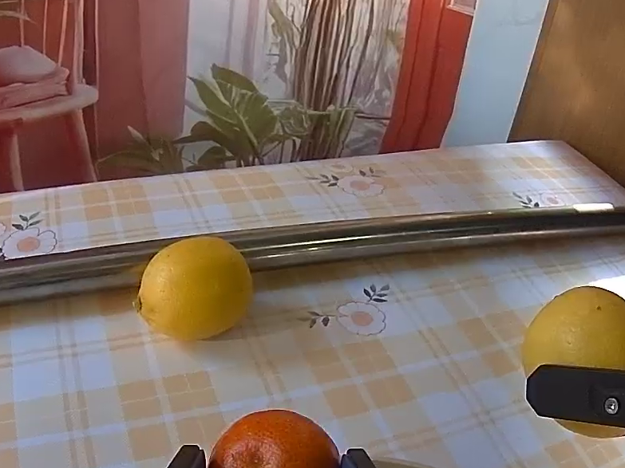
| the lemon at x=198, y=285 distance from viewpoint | 0.309 metres |
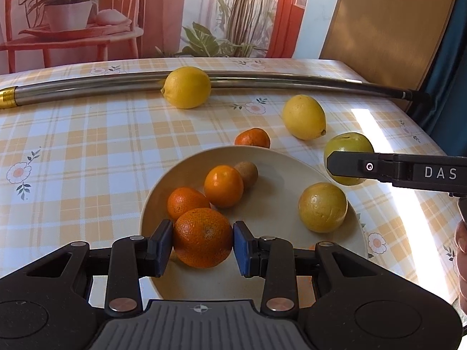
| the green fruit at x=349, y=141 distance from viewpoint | 0.192 metres |
